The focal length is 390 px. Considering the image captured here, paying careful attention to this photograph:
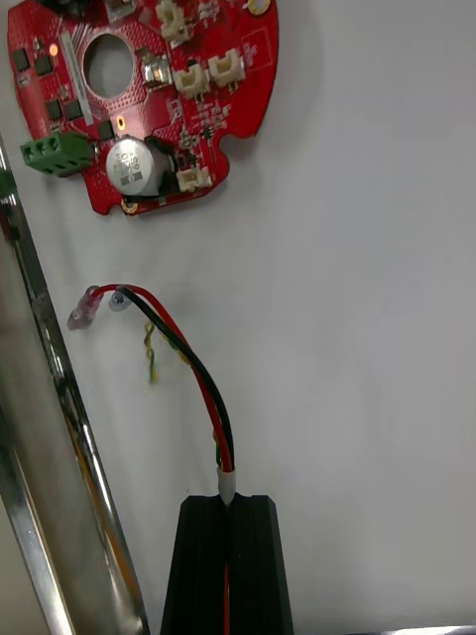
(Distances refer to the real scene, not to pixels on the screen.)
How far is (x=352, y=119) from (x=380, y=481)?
0.133 m

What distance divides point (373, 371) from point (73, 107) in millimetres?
137

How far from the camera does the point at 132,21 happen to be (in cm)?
11.5

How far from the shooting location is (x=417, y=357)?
0.140 metres

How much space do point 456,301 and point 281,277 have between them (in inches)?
2.40

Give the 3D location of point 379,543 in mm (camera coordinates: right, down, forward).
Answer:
(62, 93, 160)

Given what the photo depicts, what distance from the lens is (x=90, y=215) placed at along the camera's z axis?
0.140 meters

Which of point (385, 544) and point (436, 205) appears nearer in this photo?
point (436, 205)

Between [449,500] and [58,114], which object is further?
[449,500]

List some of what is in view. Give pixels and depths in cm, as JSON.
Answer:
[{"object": "round circuit board", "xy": [139, 90], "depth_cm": 12.0}]

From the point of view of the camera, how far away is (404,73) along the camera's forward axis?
4.71 inches

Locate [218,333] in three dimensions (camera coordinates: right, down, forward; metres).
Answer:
(-0.004, 0.006, 0.145)

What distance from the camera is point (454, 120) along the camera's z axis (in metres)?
0.121

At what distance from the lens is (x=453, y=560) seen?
0.158m

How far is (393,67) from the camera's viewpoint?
0.393 feet

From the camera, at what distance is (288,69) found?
122 millimetres

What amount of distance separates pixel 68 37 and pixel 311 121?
8.1 centimetres

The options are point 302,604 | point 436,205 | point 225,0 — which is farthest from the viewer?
point 302,604
